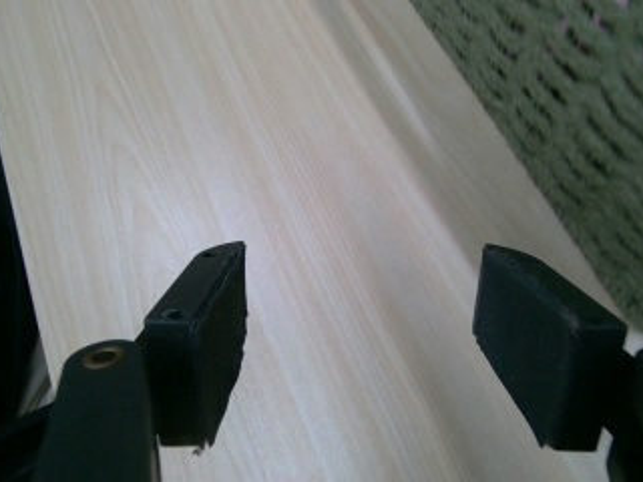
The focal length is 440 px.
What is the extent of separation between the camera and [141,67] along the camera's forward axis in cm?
25.1

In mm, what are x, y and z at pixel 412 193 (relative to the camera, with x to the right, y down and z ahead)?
(42, -22, 201)

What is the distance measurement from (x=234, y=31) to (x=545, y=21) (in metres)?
0.169

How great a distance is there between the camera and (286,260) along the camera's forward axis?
0.204 meters

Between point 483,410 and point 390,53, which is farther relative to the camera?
point 390,53

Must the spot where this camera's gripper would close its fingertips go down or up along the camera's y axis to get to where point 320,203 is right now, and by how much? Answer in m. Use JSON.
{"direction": "up", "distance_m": 0.024}

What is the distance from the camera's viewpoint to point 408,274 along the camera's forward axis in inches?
7.55

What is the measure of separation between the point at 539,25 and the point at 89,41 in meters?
0.251

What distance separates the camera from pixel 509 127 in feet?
0.623

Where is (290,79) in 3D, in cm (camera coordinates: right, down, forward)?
(-1.6, -8.5, 23.0)

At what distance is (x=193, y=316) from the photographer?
0.232 feet

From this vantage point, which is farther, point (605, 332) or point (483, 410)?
point (483, 410)

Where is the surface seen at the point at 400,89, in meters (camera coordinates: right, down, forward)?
(0.039, -0.075, 0.216)

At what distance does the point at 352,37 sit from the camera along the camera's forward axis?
0.753 ft

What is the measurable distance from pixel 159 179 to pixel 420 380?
0.531 ft

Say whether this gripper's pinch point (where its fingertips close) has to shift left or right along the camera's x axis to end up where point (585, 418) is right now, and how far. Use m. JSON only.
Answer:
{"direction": "right", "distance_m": 0.035}

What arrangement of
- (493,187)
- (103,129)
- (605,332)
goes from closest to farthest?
(605,332) < (493,187) < (103,129)

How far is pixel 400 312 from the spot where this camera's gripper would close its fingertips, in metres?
0.084

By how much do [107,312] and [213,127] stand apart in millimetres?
108

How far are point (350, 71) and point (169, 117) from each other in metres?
0.101

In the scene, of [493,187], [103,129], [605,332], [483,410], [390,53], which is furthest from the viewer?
[103,129]

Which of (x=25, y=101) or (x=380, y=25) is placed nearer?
(x=380, y=25)

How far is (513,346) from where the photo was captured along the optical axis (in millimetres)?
86

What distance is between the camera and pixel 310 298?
19.7cm

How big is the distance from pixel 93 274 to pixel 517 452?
0.208 m

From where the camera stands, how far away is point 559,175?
0.559 ft

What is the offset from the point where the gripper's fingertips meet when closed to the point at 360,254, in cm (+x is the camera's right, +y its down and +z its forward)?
(1.0, -0.1, 8.6)
